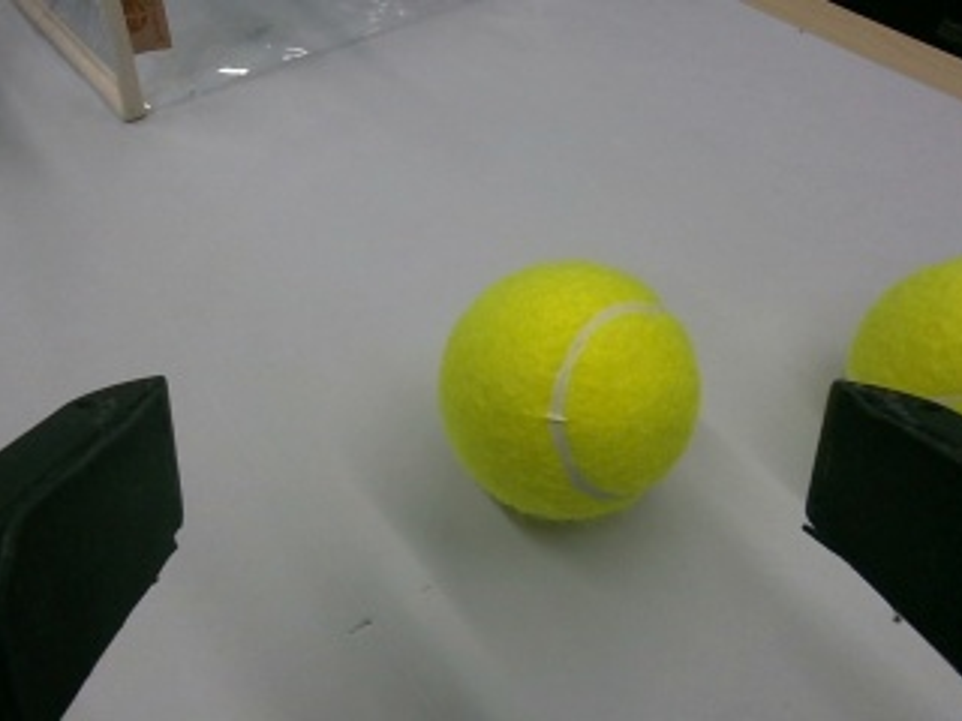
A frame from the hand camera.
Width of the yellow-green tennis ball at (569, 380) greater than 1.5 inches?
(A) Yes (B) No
A

